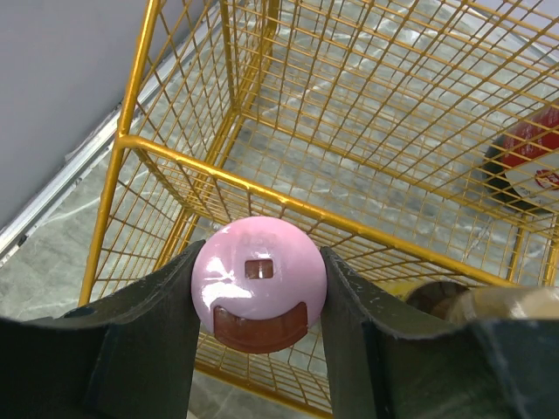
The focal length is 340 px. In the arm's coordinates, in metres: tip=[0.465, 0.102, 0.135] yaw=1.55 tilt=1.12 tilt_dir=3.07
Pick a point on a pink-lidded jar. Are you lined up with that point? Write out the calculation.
Pink-lidded jar: at (258, 274)
Spot straight below the gripper: (264, 252)
Error right in the picture ~ -0.004 m
Error up in the picture ~ -0.011 m
Picture right, in the arm's axes = (cos(yaw), sin(yaw)) = (cos(1.55), sin(1.55)) = (0.021, 1.000)
Picture up, in the arm's axes = (-sin(yaw), cos(yaw)) = (-1.000, 0.021)
Move = error right * picture right + error up * picture up = -0.004 * (0.021, 1.000) + (-0.011) * (-1.000, 0.021) = (0.011, -0.004) m
Goal = tip + move = (0.465, 0.102) + (0.011, -0.004) = (0.476, 0.098) m
Distance to move = sqrt(0.011**2 + (-0.004)**2) = 0.012 m
Lined up (within 0.02 m)? 0.012 < 0.02, so yes
